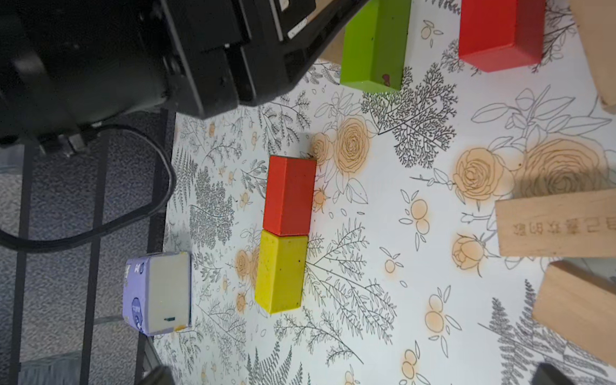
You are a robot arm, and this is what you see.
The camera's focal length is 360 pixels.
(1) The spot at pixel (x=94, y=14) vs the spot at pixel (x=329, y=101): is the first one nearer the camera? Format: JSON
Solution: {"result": true}
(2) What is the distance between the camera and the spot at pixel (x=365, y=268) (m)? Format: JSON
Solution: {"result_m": 0.254}
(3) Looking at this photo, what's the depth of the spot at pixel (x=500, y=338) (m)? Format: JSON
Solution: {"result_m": 0.174}
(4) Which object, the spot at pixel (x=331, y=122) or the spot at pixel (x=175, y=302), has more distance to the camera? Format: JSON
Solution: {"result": "spot at pixel (x=175, y=302)"}
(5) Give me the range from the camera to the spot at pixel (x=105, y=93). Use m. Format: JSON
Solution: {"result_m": 0.134}
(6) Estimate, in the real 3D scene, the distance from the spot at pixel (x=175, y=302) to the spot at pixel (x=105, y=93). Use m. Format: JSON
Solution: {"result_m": 0.448}
